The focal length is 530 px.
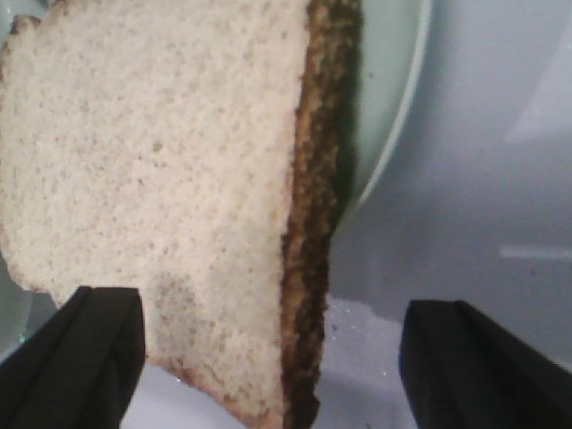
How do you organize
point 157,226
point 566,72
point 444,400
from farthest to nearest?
1. point 157,226
2. point 566,72
3. point 444,400

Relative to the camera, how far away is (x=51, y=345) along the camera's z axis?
87 millimetres

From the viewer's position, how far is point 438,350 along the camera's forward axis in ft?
0.305

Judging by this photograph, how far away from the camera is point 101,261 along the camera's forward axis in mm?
160

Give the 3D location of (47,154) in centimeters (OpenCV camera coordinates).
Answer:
(-7.7, -1.9, 17.0)

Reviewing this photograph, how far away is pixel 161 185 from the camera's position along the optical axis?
0.139 m

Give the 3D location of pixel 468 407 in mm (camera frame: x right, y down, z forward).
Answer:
(27, 28, 80)

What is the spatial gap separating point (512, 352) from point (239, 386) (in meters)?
0.065

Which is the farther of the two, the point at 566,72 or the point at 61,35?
the point at 61,35

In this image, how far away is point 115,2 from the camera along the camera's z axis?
14.4 centimetres

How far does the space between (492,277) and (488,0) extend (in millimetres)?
61

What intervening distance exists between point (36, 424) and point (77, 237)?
0.337 feet

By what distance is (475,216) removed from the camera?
125 millimetres

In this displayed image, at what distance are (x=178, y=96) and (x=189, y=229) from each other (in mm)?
33

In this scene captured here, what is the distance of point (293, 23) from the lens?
4.21 inches

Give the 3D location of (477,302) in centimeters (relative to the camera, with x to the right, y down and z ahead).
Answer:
(4.6, 2.1, 13.1)

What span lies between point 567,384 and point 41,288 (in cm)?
16.0

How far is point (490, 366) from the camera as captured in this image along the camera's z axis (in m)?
0.089

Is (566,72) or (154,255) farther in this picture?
(154,255)

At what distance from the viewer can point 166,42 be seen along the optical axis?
0.131 meters

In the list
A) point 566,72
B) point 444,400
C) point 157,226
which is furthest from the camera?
point 157,226

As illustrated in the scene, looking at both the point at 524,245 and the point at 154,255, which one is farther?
the point at 154,255
